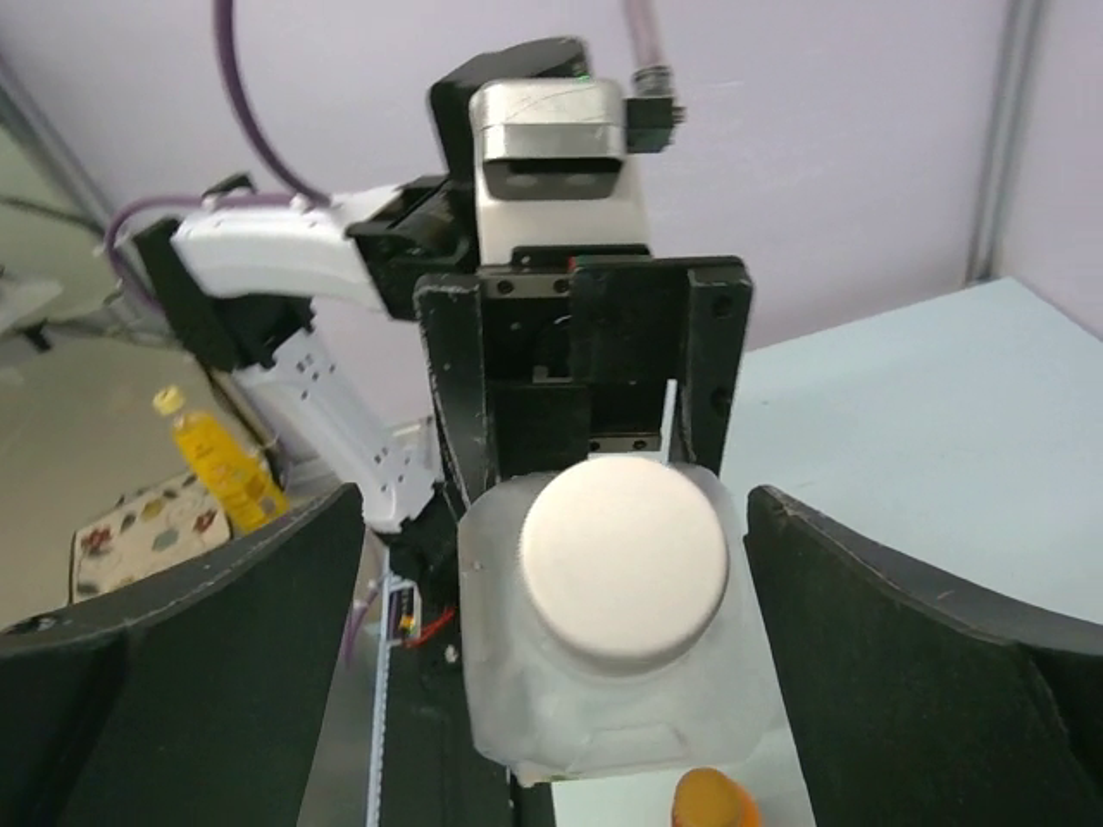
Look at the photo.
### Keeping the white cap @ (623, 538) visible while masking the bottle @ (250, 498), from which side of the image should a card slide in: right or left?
left

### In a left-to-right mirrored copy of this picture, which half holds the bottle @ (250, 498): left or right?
right

